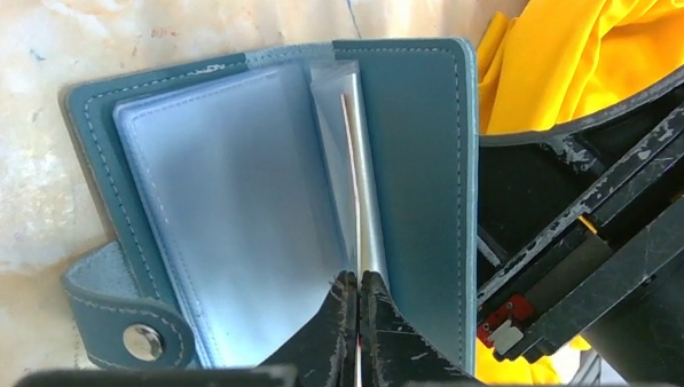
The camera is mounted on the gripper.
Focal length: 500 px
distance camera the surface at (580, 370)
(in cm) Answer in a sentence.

The range from the camera to the surface at (580, 370) is 52.5 cm.

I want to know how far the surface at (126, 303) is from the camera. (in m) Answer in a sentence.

The range from the camera to the surface at (126, 303) is 0.131 m.

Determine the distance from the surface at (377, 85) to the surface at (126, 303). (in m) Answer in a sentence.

The 3D distance between the surface at (377, 85) and the surface at (126, 303) comes to 0.098 m.

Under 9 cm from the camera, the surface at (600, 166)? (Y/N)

N

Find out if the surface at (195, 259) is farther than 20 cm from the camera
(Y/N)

N

